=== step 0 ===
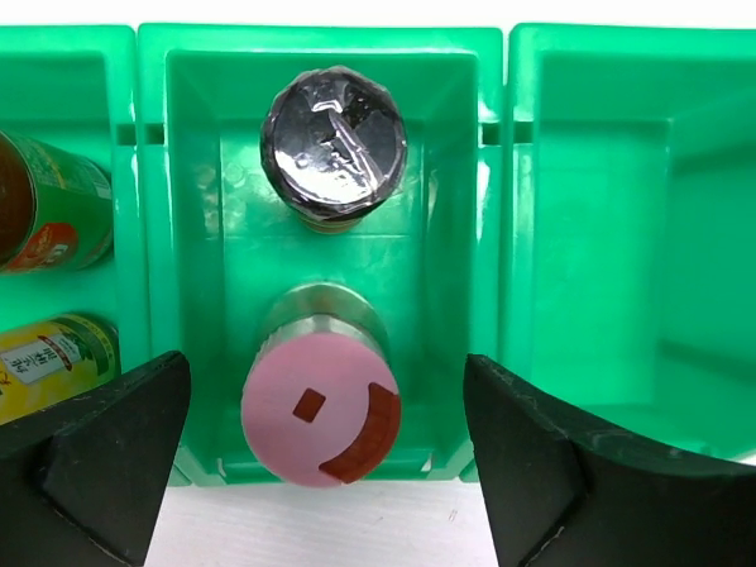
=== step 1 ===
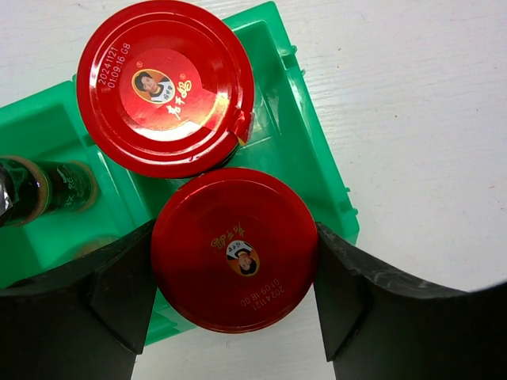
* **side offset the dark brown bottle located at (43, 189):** left 0.110 meters
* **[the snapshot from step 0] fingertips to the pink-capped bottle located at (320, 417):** 0.016 meters
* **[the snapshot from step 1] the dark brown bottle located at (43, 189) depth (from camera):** 0.175 meters
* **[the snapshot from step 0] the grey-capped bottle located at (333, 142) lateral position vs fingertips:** right 0.003 meters
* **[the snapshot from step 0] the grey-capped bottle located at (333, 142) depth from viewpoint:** 0.134 meters
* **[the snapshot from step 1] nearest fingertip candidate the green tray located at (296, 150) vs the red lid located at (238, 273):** the red lid
